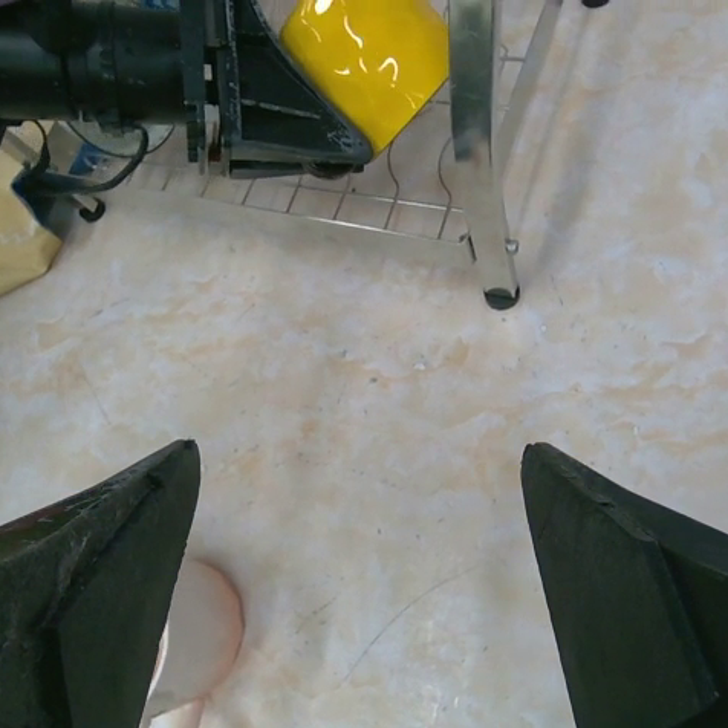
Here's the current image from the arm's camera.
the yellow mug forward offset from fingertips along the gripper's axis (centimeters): 25.5
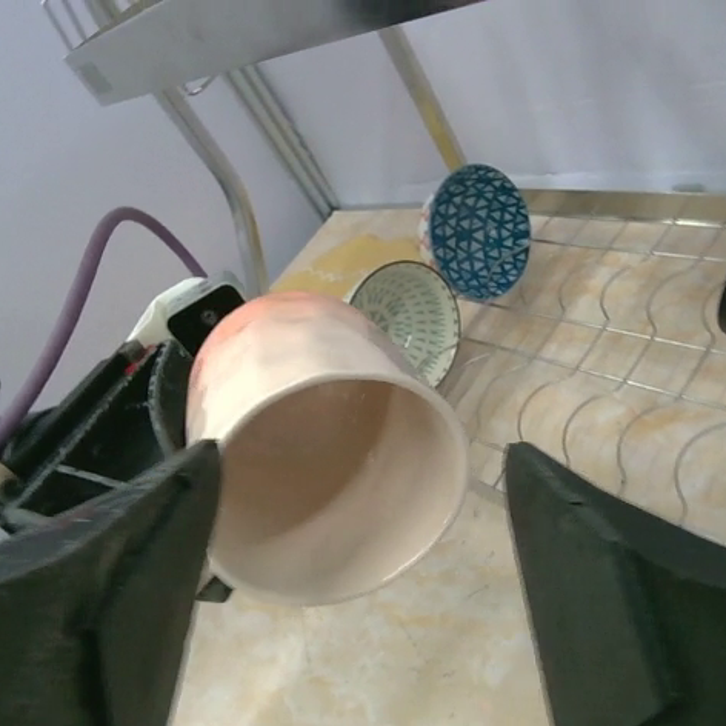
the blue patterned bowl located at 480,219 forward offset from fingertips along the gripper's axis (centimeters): 36.7
